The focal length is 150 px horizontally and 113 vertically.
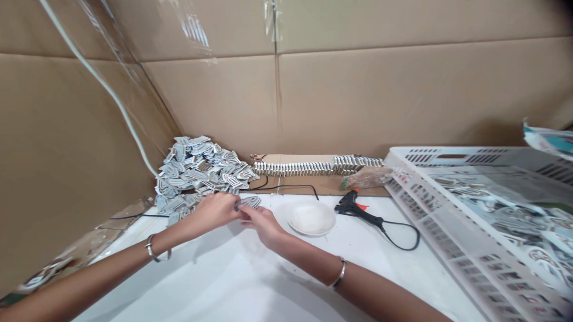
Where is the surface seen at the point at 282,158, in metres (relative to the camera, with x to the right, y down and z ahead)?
(-0.021, -0.016, 0.700)

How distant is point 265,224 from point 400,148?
0.480 meters

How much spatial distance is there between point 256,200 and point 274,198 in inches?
4.82

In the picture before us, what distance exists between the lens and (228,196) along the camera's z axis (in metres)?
0.291

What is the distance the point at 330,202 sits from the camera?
0.441 metres

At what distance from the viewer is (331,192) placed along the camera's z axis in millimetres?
481

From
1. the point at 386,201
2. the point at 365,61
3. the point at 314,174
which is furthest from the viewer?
the point at 314,174

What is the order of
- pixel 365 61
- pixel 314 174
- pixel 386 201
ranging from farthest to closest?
pixel 314 174, pixel 386 201, pixel 365 61

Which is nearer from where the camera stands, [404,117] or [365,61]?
[365,61]

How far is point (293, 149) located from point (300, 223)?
0.319m

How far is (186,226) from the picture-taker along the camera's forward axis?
0.733 ft

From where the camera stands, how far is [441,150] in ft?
1.612

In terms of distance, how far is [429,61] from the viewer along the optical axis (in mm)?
403

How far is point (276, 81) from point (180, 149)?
37.6cm

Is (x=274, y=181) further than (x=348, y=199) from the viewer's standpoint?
Yes

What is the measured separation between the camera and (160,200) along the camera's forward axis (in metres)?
0.423

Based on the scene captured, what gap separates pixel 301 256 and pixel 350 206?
22.4 centimetres

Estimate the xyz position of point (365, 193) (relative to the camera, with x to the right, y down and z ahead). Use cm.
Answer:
(24.5, 13.6, 48.3)

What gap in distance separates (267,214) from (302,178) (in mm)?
269

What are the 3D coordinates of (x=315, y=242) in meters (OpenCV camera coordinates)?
(0.065, 0.251, 0.342)

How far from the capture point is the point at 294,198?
0.459 m

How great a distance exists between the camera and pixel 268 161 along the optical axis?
0.691 meters
